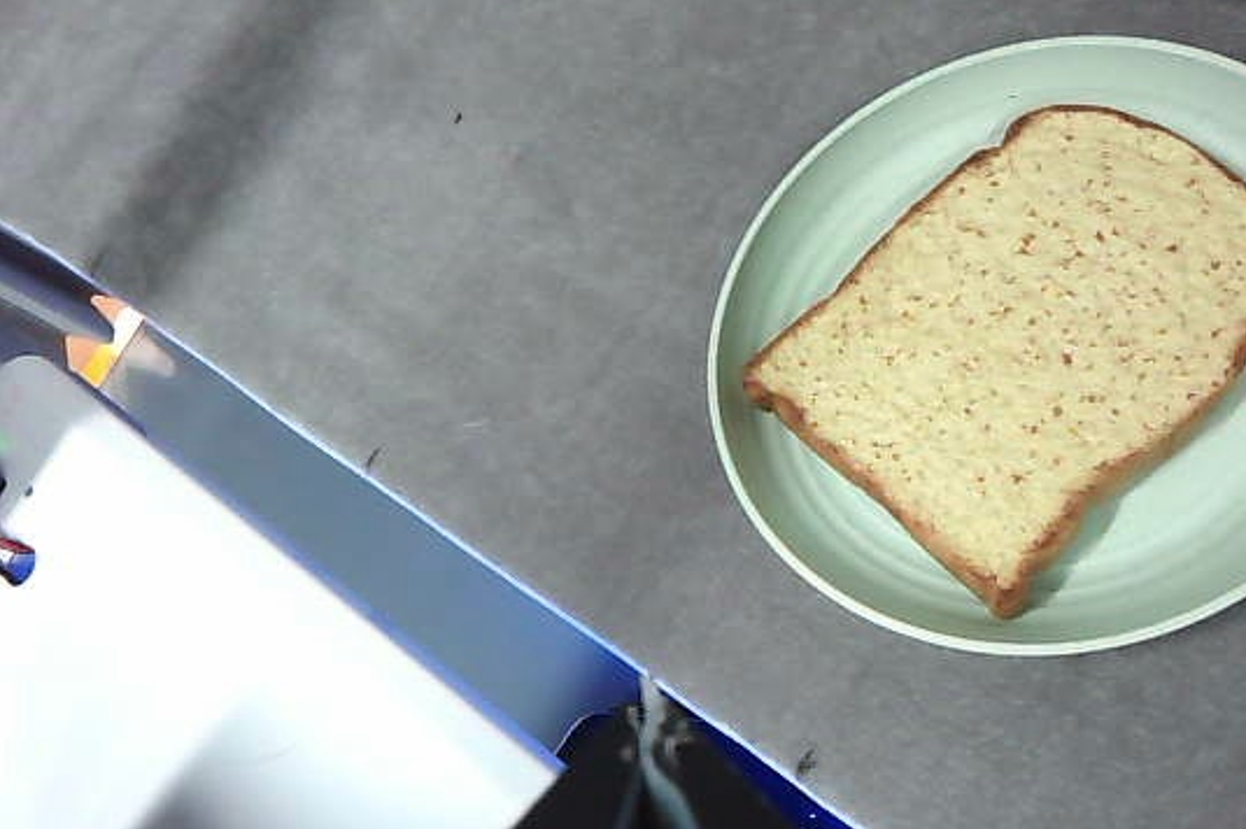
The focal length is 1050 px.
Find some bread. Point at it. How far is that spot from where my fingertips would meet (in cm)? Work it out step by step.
Where the fingertips would meet: pixel (648, 732), depth ≈ 13.4 cm
Bread: pixel (1021, 348), depth ≈ 31.9 cm
Forward = object depth - fingertip depth = 31.9 - 13.4 = 18.5 cm
Right of the fingertips ≈ 11.3 cm
Down from the fingertips ≈ -8.1 cm
Distance = √(forward² + right² + down²) = √(18.5² + 11.3² + (-8.1)²) = 23.1 cm
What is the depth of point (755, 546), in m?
0.360
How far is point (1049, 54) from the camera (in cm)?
33.9
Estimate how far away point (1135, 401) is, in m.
0.303
